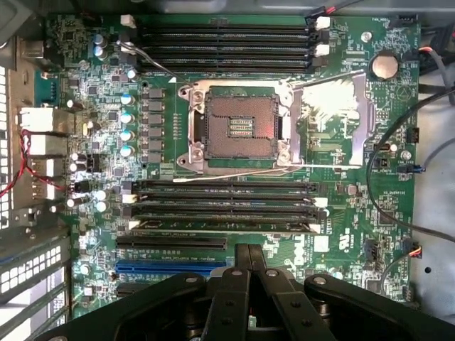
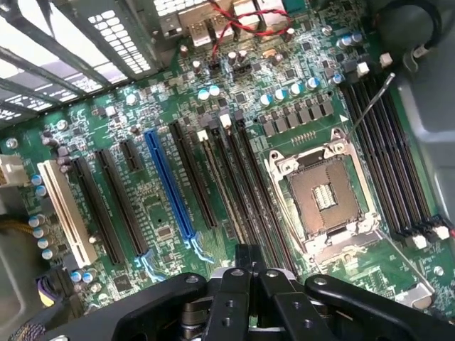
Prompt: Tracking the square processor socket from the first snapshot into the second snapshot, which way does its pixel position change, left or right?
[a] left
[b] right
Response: [b]

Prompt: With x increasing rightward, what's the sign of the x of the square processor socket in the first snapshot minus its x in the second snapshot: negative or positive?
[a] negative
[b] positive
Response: [a]

